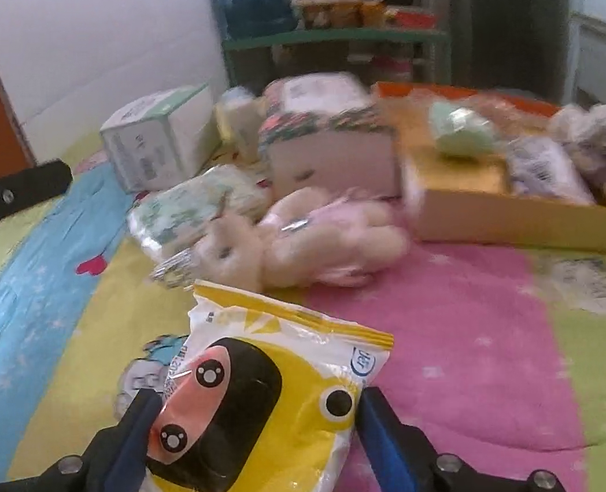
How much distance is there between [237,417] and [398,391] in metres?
0.072

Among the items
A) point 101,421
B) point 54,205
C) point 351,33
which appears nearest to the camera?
point 101,421

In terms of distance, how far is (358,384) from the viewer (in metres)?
0.102

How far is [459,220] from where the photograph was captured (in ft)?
0.588

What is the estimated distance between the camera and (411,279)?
0.175 m

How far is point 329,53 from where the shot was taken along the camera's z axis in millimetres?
1821

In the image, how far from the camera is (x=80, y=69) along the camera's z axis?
47.3 cm

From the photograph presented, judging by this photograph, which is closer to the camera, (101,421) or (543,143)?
(101,421)

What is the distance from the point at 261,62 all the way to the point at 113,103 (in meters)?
1.294

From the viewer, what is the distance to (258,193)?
8.52 inches

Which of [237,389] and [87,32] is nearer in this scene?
[237,389]

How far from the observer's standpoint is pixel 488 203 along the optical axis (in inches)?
6.69

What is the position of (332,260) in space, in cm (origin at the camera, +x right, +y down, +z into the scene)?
(1.3, 0.6, 15.6)

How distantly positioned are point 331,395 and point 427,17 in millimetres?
1586

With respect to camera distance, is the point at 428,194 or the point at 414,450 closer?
the point at 414,450

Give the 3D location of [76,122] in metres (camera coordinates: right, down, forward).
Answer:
(-0.367, -0.224, 0.482)

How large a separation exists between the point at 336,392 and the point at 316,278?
0.066 metres

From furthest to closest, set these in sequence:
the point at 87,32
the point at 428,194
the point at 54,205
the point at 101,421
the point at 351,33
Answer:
the point at 351,33, the point at 87,32, the point at 54,205, the point at 428,194, the point at 101,421

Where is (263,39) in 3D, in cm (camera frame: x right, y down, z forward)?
(-11.6, -75.3, 112.3)

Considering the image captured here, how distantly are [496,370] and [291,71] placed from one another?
6.771 ft

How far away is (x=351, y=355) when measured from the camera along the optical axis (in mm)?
106

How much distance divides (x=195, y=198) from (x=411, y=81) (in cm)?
181.9

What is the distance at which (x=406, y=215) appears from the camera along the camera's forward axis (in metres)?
0.213
